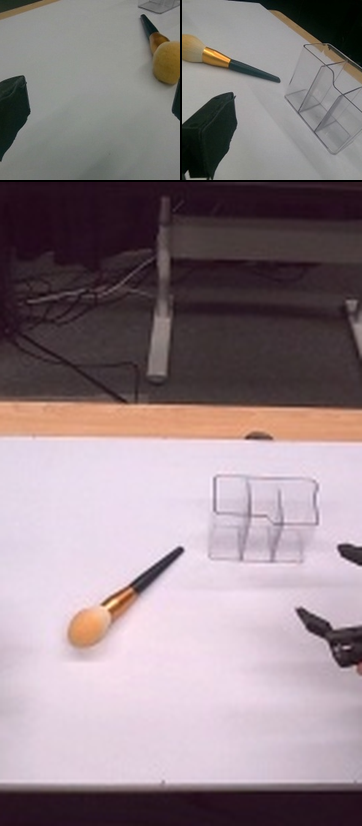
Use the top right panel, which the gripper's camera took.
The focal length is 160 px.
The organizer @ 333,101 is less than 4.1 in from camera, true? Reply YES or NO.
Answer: NO.
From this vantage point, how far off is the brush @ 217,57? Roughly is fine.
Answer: Close to 12 in.
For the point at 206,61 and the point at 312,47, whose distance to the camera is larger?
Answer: The point at 206,61, it's more distant.
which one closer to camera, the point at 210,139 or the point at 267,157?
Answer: Pretty sure it's the point at 210,139.
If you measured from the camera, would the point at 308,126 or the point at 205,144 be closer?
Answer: The point at 205,144.
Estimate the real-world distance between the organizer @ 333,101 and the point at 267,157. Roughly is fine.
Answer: Roughly 4 in.
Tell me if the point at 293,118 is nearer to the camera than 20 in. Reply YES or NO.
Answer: YES.
